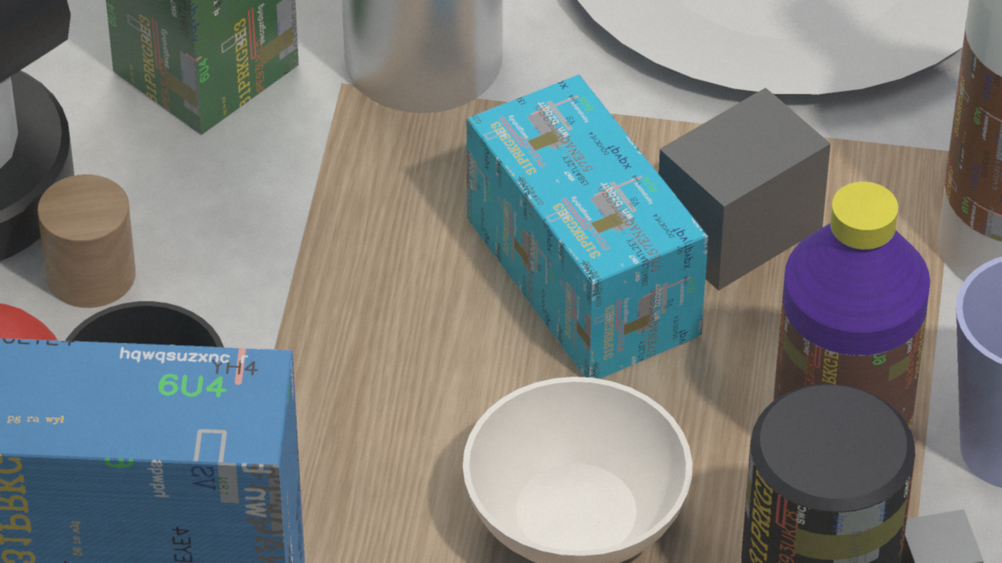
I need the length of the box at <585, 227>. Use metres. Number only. 0.15
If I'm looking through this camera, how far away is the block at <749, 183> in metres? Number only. 1.90
